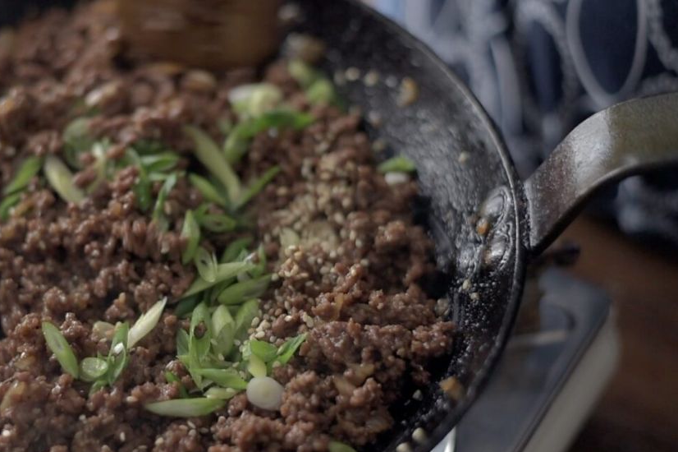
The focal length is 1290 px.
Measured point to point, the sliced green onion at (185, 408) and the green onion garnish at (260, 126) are 12.2 centimetres apart.
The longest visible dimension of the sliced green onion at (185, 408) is 2.6 centimetres.
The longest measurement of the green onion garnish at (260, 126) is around 3.4 centimetres.
